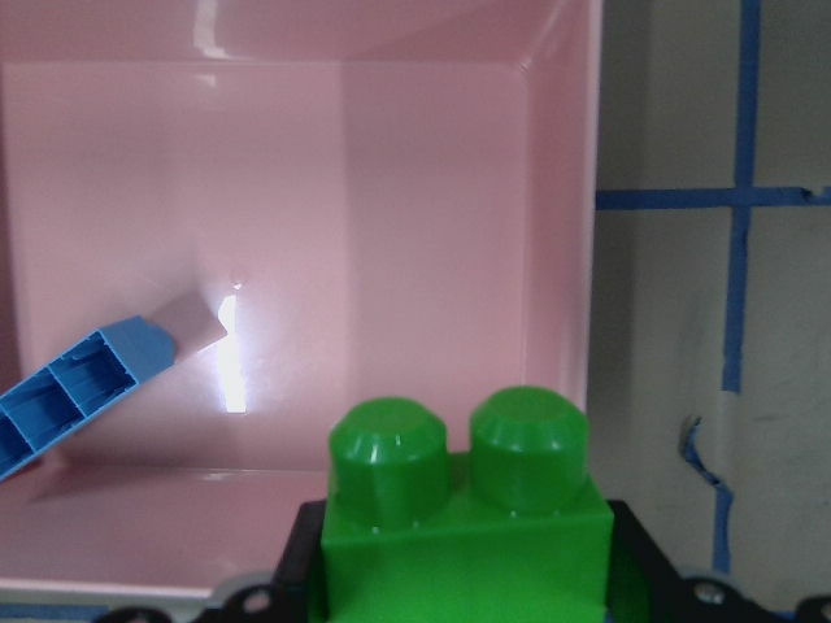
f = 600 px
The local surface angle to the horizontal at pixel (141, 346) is 87°.
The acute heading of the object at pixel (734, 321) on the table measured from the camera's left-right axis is 90°.
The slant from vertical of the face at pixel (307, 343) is 89°.
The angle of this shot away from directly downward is 8°.
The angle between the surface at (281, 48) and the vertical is 6°.
